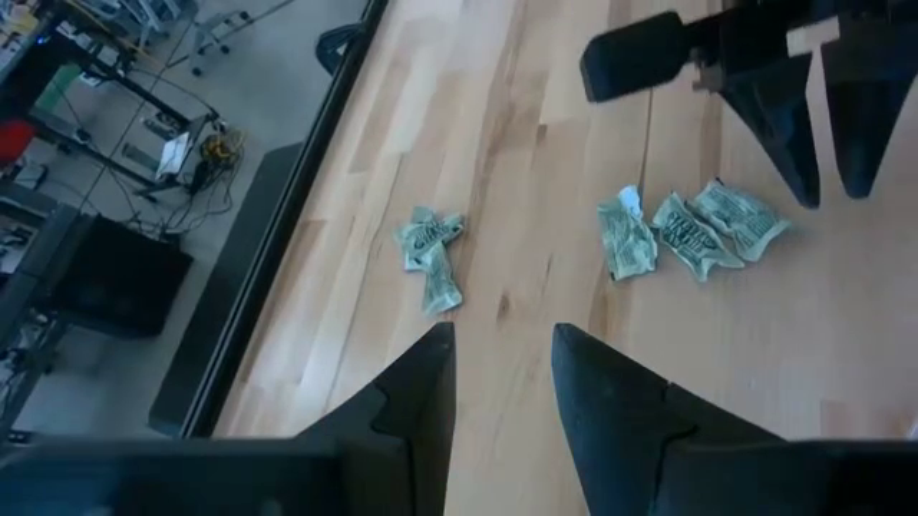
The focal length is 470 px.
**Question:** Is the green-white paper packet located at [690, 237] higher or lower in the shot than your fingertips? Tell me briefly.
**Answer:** The green-white paper packet located at [690, 237] is higher in the shot.

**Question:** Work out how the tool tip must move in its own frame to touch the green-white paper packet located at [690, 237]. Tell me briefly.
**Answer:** You'd move 4.6 in right, 0.8 in down and 6.0 in forward.

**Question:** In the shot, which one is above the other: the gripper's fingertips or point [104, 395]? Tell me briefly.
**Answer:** In the shot, the gripper's fingertips are above point [104, 395].

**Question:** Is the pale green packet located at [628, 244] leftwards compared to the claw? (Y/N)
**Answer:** N.

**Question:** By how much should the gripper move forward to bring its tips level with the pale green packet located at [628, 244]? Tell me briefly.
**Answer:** The pale green packet located at [628, 244] is 6.8 in ahead.

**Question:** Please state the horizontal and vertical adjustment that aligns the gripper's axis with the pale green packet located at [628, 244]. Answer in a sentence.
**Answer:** It's 3.5 in right and 1.2 in down in the gripper's frame.

